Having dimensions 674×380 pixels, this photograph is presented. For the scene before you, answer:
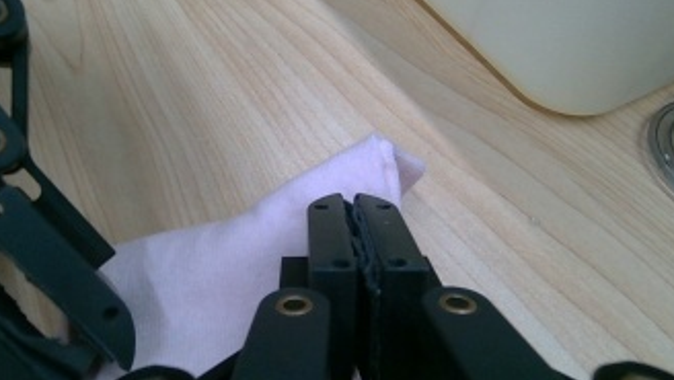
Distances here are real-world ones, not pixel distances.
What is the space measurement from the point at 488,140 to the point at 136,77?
0.438 ft

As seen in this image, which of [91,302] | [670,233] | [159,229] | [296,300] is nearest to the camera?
[296,300]

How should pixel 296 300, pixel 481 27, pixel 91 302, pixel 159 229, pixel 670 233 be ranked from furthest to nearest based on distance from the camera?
pixel 481 27, pixel 670 233, pixel 159 229, pixel 91 302, pixel 296 300

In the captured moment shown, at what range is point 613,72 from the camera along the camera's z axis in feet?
0.51

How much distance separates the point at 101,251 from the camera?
0.282ft

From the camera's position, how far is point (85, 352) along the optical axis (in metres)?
0.09

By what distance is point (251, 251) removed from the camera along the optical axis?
3.82 inches

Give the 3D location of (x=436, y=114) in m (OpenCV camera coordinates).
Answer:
(0.037, -0.029, 0.172)

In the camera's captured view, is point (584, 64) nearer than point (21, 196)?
No

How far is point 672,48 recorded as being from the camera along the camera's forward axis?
0.15 m

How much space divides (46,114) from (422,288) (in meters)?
0.15

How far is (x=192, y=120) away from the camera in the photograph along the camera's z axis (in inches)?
6.18

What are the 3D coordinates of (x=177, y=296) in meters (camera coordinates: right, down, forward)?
(-0.034, 0.023, 0.092)

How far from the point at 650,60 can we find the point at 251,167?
0.14 meters

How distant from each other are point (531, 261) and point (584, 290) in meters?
0.02

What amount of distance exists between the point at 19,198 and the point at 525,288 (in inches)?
5.11

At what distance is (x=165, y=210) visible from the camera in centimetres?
13.5

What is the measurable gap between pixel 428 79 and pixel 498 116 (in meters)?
0.03

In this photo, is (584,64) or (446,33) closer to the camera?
(584,64)

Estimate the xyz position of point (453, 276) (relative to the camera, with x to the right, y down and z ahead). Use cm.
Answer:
(3.4, 2.6, 13.5)

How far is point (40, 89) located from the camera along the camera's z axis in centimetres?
15.7

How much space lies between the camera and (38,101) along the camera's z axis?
15.4 centimetres
